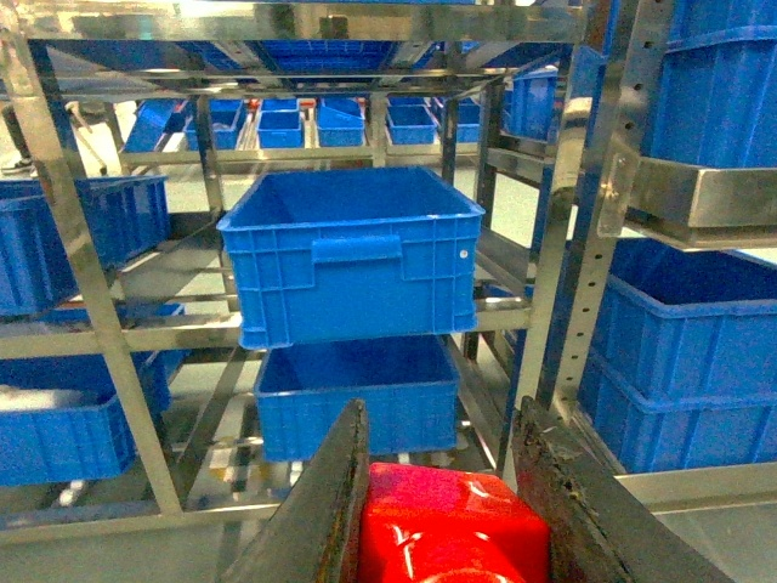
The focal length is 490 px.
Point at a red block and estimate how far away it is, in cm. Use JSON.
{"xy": [435, 525], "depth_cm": 7.9}
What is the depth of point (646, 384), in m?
0.819
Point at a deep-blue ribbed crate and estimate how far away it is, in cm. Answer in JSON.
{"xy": [125, 209], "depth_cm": 106.0}
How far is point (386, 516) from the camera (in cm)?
6.8
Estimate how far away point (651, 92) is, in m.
0.658
